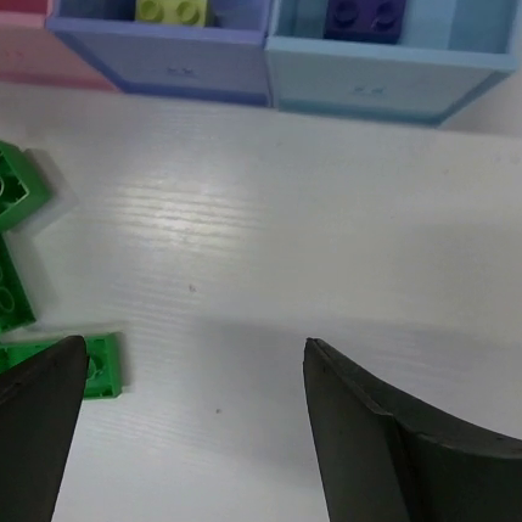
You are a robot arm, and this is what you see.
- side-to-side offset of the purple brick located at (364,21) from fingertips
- 0.069 m to the right, approximately.
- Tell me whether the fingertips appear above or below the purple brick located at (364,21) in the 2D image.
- The fingertips appear below the purple brick located at (364,21) in the 2D image.
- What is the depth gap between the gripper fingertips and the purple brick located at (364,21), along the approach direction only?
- 0.132 m or so.
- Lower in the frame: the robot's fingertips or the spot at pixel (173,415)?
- In the frame, the spot at pixel (173,415) appears lower than the robot's fingertips.
